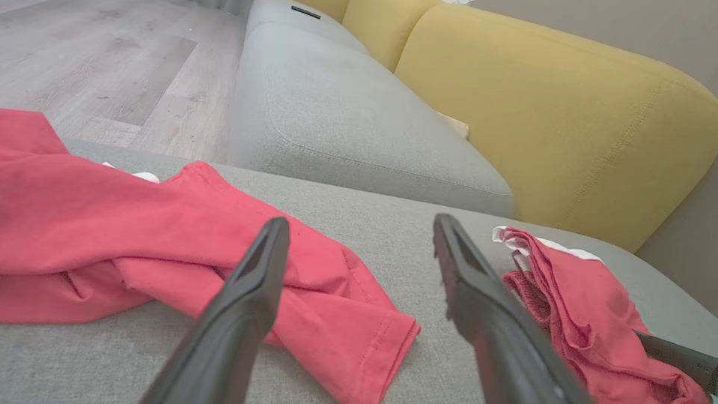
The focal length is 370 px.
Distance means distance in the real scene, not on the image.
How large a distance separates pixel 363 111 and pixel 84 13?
189.4cm

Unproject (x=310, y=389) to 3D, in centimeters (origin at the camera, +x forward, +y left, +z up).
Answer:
(19.6, 2.6, -10.0)

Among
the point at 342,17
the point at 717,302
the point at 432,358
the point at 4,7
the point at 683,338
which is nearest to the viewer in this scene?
the point at 432,358

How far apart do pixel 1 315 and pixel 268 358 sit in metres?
0.13

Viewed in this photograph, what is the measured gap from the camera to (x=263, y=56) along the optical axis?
0.97m

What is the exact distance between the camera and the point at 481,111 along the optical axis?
40.03 inches

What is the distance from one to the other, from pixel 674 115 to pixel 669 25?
44.4cm

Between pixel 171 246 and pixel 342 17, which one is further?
pixel 342 17

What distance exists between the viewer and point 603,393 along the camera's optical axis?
245mm

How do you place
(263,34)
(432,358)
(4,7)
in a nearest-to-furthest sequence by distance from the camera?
(432,358) → (263,34) → (4,7)

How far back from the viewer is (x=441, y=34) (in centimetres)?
131.6

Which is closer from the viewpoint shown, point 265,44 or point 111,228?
point 111,228

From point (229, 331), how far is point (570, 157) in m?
0.82

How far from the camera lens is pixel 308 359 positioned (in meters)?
0.19

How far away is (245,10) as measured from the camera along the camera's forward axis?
3184 mm

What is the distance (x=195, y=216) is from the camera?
23.5 centimetres

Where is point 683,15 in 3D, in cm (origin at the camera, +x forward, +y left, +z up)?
(87.1, -81.2, 46.8)

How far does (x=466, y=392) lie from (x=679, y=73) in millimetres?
811

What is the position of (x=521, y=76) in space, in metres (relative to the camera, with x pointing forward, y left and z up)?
(0.907, -0.407, 0.314)

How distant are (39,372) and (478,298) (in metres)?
0.20

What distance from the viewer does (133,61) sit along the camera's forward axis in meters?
1.48

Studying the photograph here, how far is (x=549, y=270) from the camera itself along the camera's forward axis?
299mm

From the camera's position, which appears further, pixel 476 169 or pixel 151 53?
pixel 151 53
